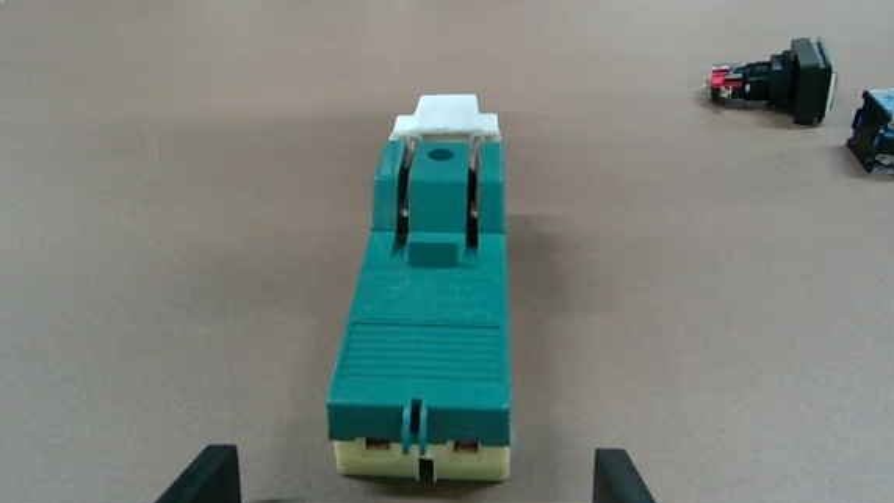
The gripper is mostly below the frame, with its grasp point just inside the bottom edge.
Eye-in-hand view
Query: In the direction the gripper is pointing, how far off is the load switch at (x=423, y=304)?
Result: 0.2 inches.
